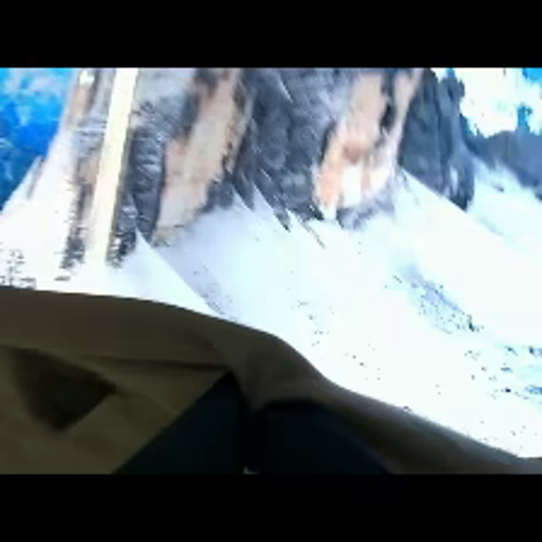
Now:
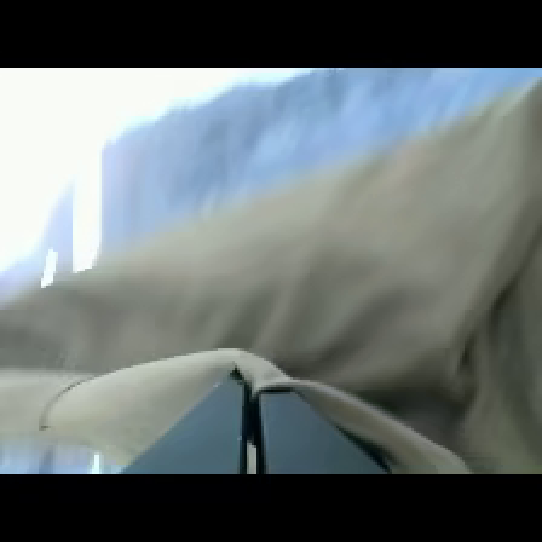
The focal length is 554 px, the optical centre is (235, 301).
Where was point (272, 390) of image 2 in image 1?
on the gripper
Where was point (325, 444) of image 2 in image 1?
on the gripper
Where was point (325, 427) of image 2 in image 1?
on the gripper
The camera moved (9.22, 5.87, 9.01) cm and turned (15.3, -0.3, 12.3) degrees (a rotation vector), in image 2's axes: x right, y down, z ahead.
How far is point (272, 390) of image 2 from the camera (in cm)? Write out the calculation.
Match in image 1: it moves with the camera, so can't triangulate
Depth ≈ 14.3 cm
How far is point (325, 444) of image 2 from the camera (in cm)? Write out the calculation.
Match in image 1: it moves with the camera, so can't triangulate
Depth ≈ 11.4 cm
